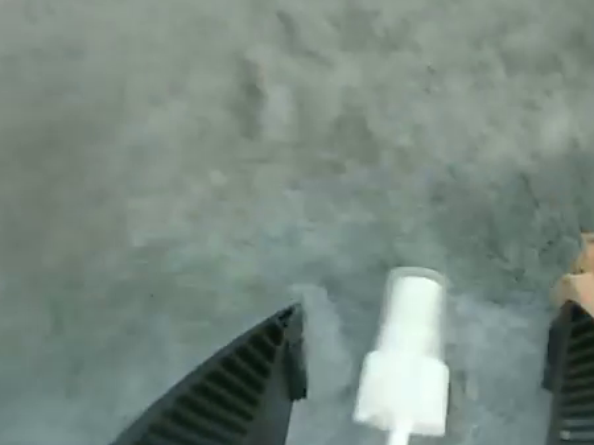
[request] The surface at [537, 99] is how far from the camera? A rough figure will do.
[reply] I'd say 17 centimetres.
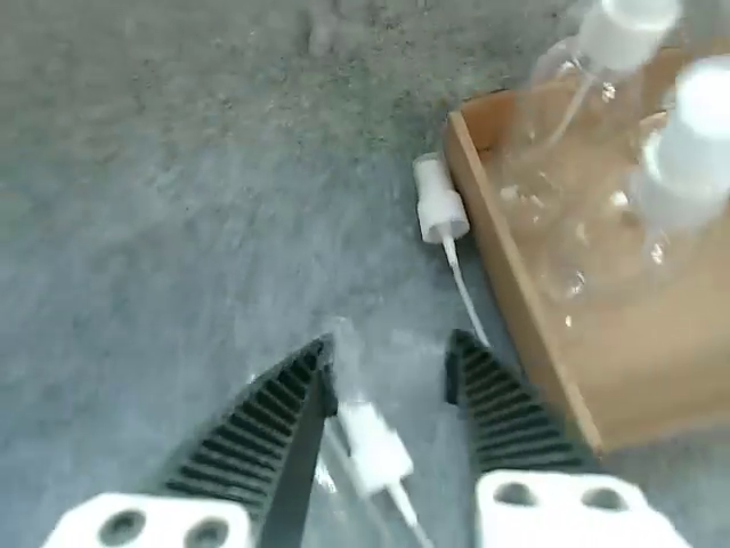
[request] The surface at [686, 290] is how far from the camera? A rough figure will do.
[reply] I'd say 24 centimetres.
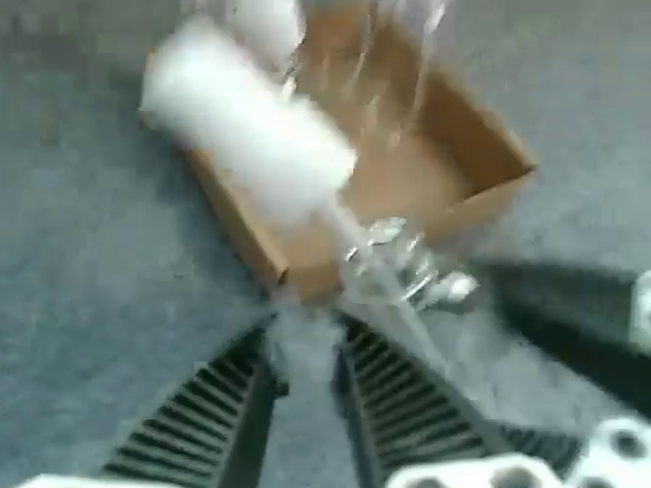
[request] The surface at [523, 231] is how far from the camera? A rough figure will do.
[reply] I'd say 30 centimetres.
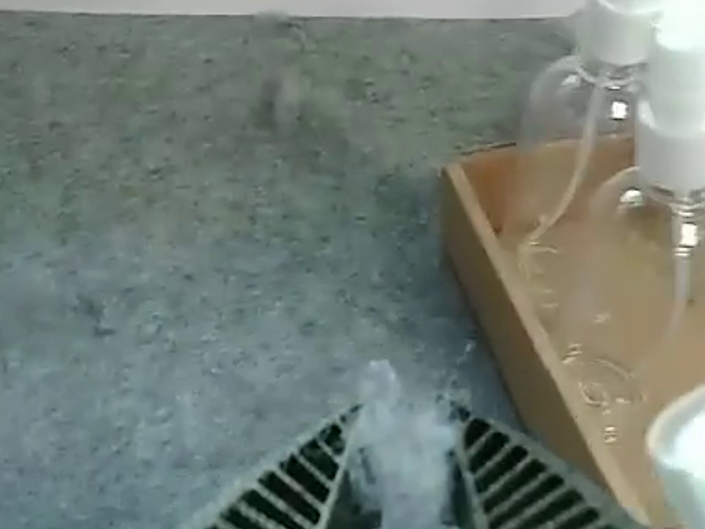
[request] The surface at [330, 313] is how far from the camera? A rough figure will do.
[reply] I'd say 31 centimetres.
